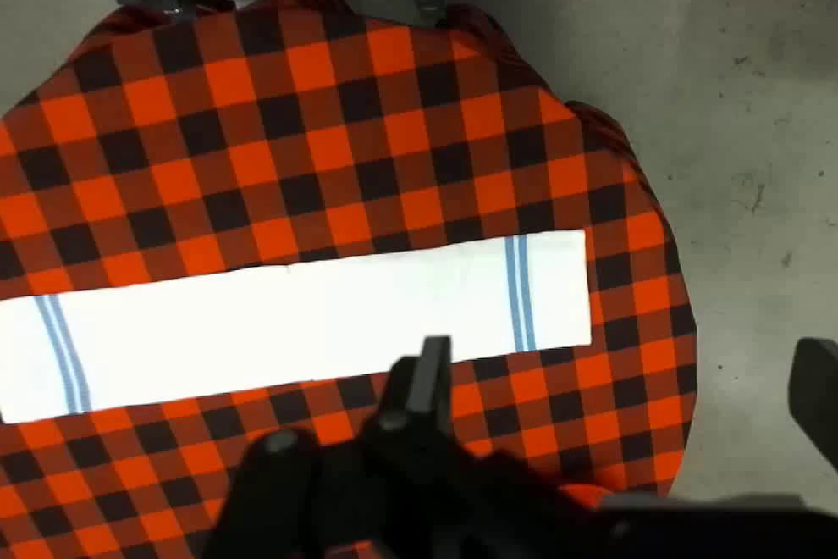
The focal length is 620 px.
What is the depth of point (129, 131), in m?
0.61
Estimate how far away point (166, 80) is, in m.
0.60
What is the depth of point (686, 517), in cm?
9.5
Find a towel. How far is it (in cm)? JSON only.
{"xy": [89, 350], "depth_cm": 68.8}
